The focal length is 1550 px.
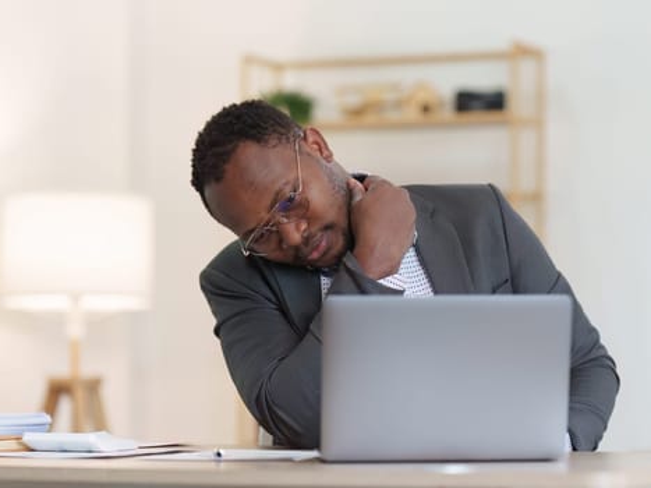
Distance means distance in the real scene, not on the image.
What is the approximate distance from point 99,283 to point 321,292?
8.62ft

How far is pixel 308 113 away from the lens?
5295 mm

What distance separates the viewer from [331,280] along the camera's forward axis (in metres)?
2.42

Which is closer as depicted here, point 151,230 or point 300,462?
point 300,462

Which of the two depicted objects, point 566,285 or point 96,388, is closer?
point 566,285

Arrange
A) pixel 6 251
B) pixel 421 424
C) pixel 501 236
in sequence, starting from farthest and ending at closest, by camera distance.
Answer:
pixel 6 251, pixel 501 236, pixel 421 424

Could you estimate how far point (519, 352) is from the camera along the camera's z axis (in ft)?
5.65

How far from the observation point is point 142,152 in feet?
19.0

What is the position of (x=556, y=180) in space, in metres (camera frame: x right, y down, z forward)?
(0.77, -0.21, 5.15)

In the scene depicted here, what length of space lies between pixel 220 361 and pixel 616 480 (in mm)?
4154

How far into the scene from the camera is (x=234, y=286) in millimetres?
2427

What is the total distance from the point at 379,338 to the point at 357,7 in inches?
152

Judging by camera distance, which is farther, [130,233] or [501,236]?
[130,233]

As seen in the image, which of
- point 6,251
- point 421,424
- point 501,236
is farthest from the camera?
point 6,251

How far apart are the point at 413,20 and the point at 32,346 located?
68.0 inches

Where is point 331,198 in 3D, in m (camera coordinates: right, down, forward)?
(0.01, -0.07, 2.33)

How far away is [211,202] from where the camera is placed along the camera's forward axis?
2324 millimetres

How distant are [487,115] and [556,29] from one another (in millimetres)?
372

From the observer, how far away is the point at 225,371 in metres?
5.63

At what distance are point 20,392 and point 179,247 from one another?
83 cm

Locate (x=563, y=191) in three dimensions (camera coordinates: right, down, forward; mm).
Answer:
(793, -174, 5135)

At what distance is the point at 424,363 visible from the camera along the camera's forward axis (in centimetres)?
172

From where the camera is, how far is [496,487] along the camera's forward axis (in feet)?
5.00
